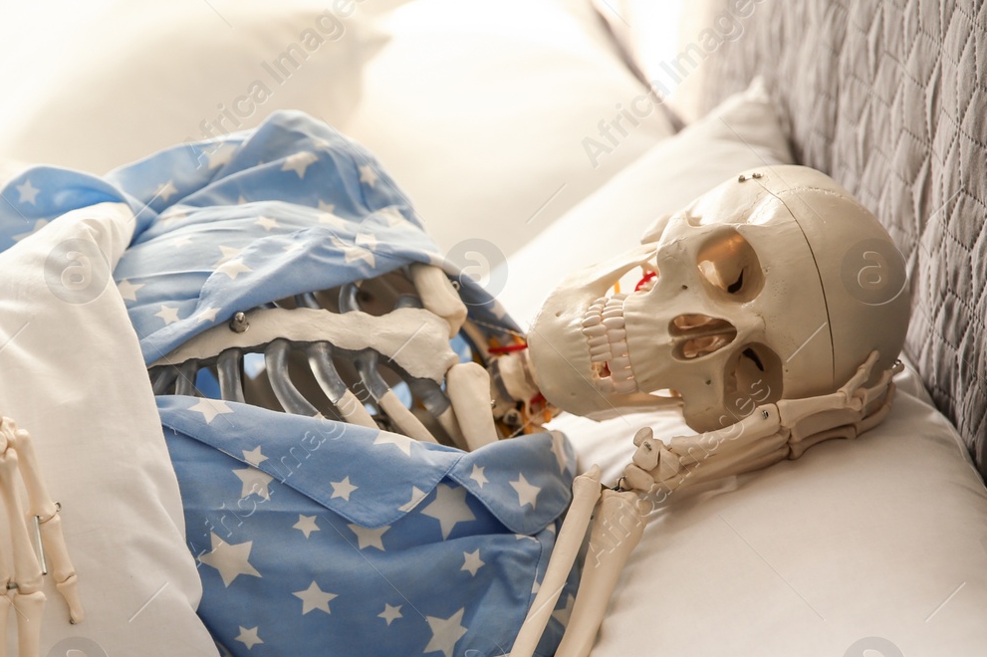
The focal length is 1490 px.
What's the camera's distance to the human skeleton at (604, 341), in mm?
Its depth is about 820 mm.
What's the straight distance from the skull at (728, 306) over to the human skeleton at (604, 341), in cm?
Straight line: 6.8 cm.
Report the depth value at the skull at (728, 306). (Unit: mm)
795 mm or so.
